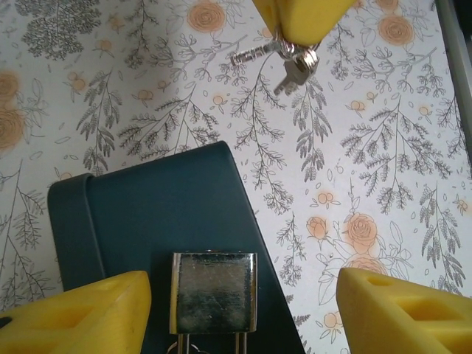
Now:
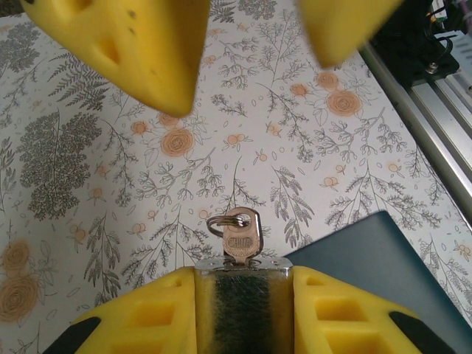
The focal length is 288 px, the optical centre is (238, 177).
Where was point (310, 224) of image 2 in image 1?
[325, 141]
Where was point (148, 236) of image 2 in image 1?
[154, 106]
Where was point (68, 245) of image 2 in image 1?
[63, 92]
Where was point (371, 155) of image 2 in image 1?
[406, 92]
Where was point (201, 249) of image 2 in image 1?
[208, 134]
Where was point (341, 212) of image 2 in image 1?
[359, 138]
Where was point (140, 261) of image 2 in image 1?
[140, 128]
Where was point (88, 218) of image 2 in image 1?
[90, 69]
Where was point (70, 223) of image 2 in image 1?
[69, 69]
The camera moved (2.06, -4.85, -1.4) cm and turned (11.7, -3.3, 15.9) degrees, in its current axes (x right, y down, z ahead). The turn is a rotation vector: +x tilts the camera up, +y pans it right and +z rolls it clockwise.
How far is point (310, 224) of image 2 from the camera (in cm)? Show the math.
Match in image 1: (325, 141)
Lens distortion: small
Corrected for the turn = (325, 141) rotated by (-11.7, 3.3, -15.9) degrees = (337, 174)
Parallax in y = 174 - 224 = -50 px
Pixels from centre = 174 - 177 = -3 px
Depth = (focal length * move down - pixels from centre * move ahead) / parallax = (288 * (-4.85) - (-3) * (-1.4)) / (-50) = (-1396.8 - 4.2) / (-50) = -1401 / (-50) = 28.0 cm
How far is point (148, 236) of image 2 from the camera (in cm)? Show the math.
Match in image 1: (154, 106)
Lens distortion: small
Corrected for the turn = (154, 106) rotated by (-11.7, 3.3, -15.9) degrees = (165, 188)
Parallax in y = 188 - 236 = -48 px
Pixels from centre = 188 - 177 = 11 px
Depth = (focal length * move down - pixels from centre * move ahead) / parallax = (288 * (-4.85) - 11 * (-1.4)) / (-48) = (-1396.8 - (-15.4)) / (-48) = -1381.4 / (-48) = 28.8 cm
